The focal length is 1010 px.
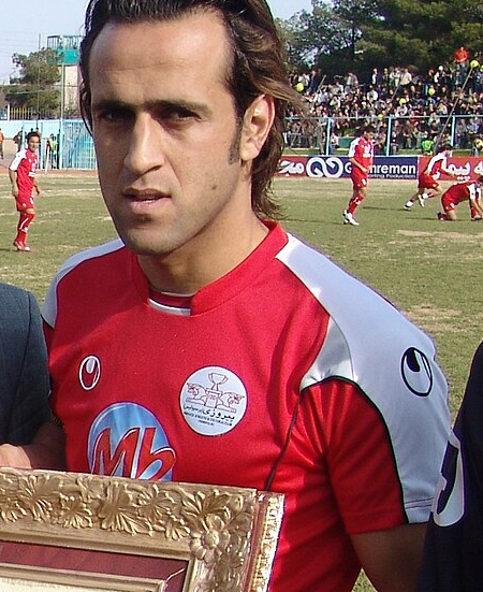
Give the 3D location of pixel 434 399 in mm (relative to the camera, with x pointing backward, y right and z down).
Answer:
(-1914, 363, 194)

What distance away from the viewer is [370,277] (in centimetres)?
1443

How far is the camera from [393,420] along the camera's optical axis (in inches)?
72.9

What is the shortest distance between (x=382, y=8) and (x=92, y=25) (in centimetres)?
8099

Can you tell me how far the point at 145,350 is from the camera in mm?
2086

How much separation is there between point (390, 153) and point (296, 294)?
4633 cm

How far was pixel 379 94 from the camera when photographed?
63.1m

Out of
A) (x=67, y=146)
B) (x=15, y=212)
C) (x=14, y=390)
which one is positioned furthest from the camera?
(x=67, y=146)

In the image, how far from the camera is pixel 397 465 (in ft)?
6.07

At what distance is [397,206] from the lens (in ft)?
97.7

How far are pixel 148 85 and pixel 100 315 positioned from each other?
1.91 feet

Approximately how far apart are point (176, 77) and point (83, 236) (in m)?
18.3

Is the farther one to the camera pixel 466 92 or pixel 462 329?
pixel 466 92

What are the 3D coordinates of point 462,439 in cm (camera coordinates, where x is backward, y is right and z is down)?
(-161, 35, 23)

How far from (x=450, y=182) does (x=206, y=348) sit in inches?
1489

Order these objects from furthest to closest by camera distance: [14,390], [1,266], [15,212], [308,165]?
[308,165]
[15,212]
[1,266]
[14,390]

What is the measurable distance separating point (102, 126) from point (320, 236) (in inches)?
703

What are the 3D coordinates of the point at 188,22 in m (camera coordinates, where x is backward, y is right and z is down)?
(-1.98, -0.10, -0.53)

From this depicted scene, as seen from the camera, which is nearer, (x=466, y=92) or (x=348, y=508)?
(x=348, y=508)

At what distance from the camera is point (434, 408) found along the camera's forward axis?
1905mm

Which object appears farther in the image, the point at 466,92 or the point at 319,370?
the point at 466,92

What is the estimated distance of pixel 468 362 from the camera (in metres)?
9.09

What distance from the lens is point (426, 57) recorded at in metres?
70.8
